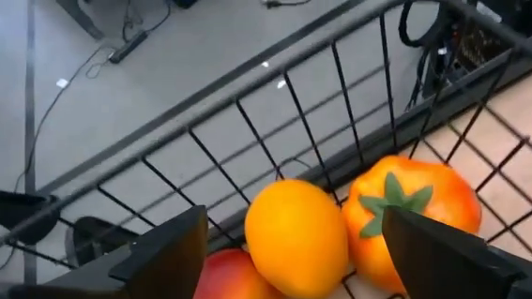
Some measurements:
<question>In image pixel coordinates, with x growing rightward, does the tomato at (x=449, y=199) have a larger x value than the orange citrus?
A. no
B. yes</question>
<answer>B</answer>
<question>If a tool must reach the tomato at (x=449, y=199) from the side facing the orange citrus, is that left or right, from the camera's view?
A. right
B. left</question>
<answer>B</answer>
<question>If objects were handed over in order from the top of the image to the bottom, which of the red-yellow fruit at (x=234, y=295) or the tomato at (x=449, y=199) would be handed over last?
A. the tomato
B. the red-yellow fruit</question>
<answer>B</answer>
